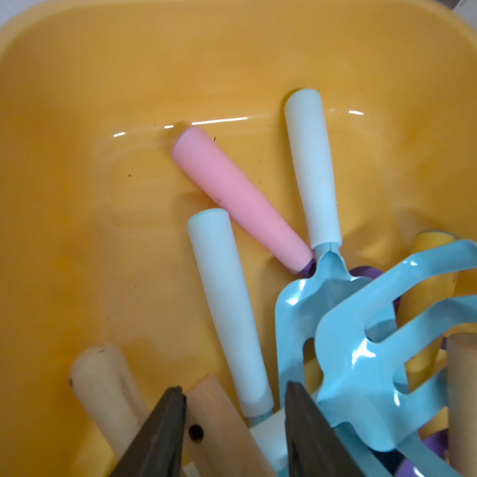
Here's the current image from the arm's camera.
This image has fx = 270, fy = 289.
direction to move the pink handle to reach the shallow yellow plastic tray located at (75, 272), left or right: left
Sliding the shallow yellow plastic tray located at (75, 272) over to the pink handle would move it in the image in this vertical direction: up.
